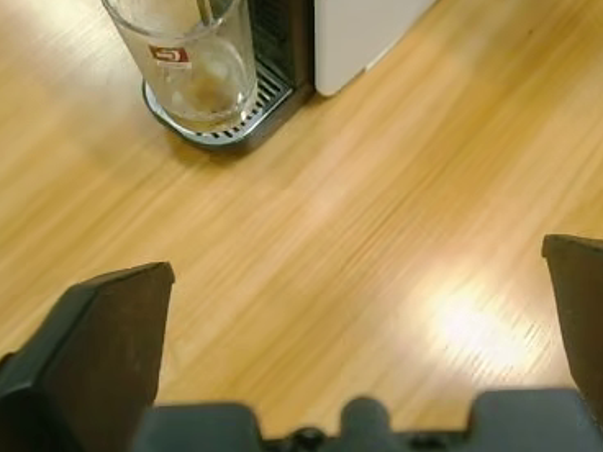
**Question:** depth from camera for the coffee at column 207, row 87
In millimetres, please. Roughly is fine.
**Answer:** Approx. 303 mm

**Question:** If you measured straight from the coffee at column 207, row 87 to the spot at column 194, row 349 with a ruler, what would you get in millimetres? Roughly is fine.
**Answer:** Approx. 156 mm

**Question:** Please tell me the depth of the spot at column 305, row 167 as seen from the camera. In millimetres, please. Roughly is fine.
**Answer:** Approx. 355 mm

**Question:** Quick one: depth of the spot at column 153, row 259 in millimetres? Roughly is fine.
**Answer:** Approx. 328 mm

